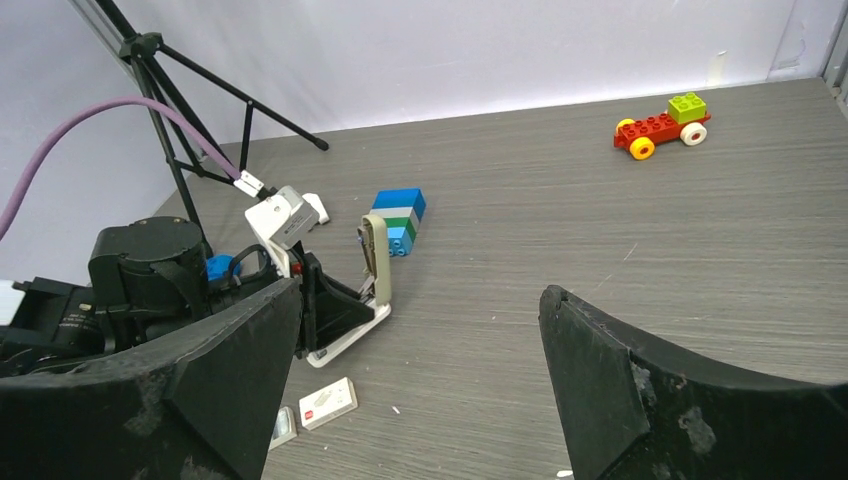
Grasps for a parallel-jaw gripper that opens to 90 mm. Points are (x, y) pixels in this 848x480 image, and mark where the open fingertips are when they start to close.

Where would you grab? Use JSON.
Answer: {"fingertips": [[650, 113], [676, 142]]}

